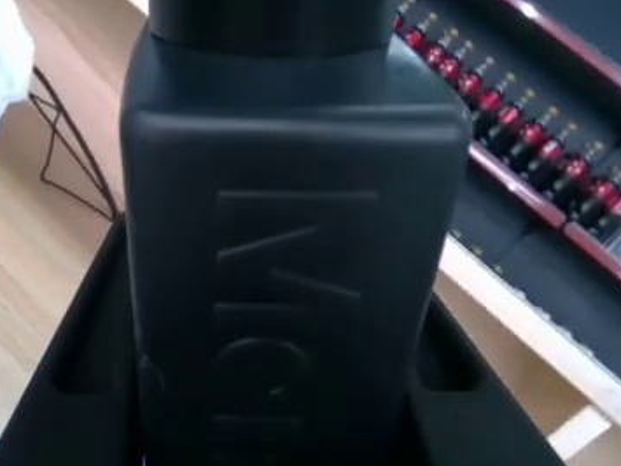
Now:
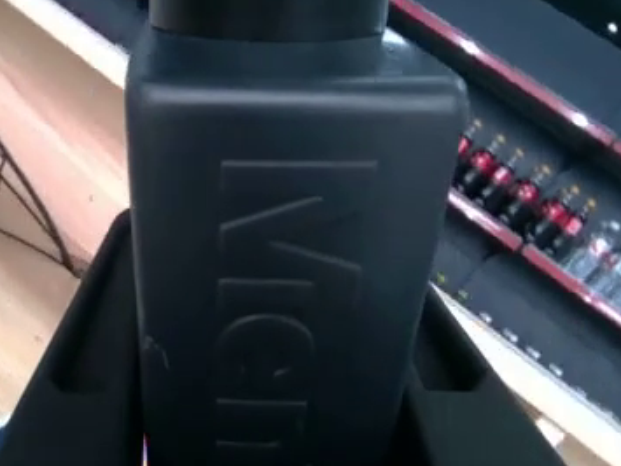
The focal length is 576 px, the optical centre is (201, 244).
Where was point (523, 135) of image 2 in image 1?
[578, 108]
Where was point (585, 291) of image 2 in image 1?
out of view
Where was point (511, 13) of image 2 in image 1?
out of view
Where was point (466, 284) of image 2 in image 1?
[502, 258]
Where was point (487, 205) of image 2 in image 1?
[531, 179]
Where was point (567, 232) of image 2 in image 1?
[614, 211]
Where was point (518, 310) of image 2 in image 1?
[553, 288]
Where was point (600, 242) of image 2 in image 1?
out of view
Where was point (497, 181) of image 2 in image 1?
[545, 155]
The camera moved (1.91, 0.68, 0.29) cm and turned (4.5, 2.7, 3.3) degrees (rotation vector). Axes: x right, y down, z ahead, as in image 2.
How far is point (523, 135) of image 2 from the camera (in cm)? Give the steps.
Match in image 1: (578, 108)
Lens distortion: small
Corrected for the turn = (578, 108) rotated by (-4.5, -2.7, -3.3) degrees = (528, 138)
Disparity in x = 528 - 523 = 5 px, too small to triangulate
Depth by eye ≈ 200.7 cm
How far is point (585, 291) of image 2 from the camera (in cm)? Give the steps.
Match in image 1: out of view, so can't triangulate
Depth by eye ≈ 166.9 cm
